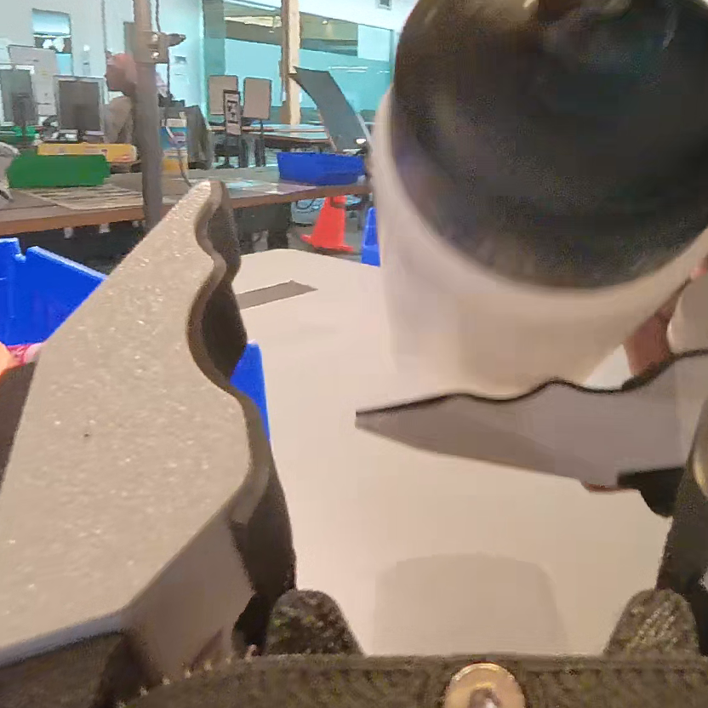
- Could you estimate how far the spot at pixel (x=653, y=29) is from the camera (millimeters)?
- Around 95 millimeters
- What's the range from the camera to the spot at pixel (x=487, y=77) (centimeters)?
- Around 10.2 centimeters
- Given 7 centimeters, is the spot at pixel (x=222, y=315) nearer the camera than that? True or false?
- False
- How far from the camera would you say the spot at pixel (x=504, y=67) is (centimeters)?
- Around 10.0 centimeters
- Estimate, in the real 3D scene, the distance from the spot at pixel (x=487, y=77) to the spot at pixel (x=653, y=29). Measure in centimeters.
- Around 2.8 centimeters
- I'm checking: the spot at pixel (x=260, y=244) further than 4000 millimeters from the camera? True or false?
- False
